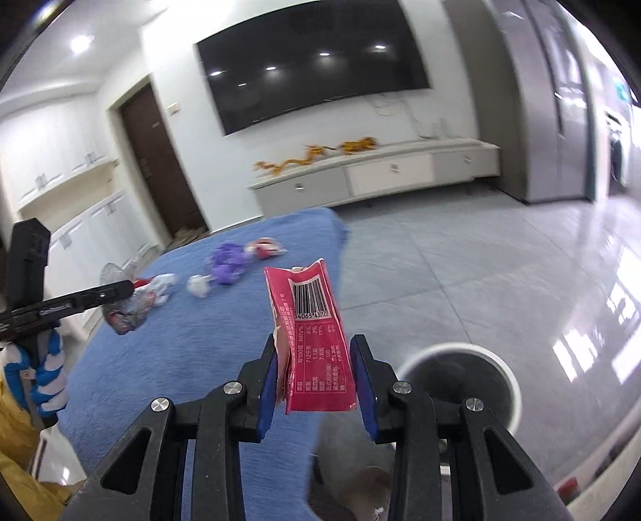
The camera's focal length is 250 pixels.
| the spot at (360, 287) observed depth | 1.03 m |
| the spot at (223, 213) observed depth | 1.94 m |
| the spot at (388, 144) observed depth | 1.55 m |
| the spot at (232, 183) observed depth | 1.78 m |
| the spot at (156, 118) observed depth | 1.82 m |
